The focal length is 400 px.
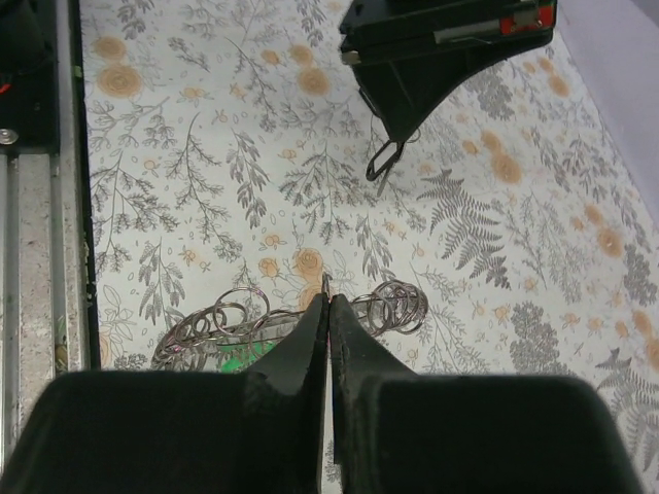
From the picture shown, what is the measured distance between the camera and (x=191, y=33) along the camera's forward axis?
0.43m

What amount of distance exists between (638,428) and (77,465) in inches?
22.28

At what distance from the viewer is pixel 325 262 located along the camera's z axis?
389mm

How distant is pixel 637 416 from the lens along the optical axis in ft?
1.45

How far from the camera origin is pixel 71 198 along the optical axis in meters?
0.34

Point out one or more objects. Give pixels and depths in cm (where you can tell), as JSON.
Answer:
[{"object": "green tag", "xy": [238, 360], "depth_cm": 33.3}, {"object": "key", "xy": [383, 166]}]

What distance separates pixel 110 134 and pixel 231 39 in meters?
0.18

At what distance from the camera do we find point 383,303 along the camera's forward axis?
39.1 cm

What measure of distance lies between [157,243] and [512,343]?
364 millimetres

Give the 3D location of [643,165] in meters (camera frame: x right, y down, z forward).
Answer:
(0.464, -0.130, 0.597)

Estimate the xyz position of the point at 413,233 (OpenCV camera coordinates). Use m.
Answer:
(0.086, -0.020, 0.433)

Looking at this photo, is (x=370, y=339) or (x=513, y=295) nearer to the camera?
(x=370, y=339)

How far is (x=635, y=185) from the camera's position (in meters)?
0.59

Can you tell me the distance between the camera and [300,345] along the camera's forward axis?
95 mm

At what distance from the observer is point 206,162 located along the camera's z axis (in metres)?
0.39

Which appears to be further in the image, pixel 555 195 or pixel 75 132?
pixel 555 195

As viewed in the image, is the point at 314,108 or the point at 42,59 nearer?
the point at 42,59

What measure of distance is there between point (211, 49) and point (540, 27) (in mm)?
367
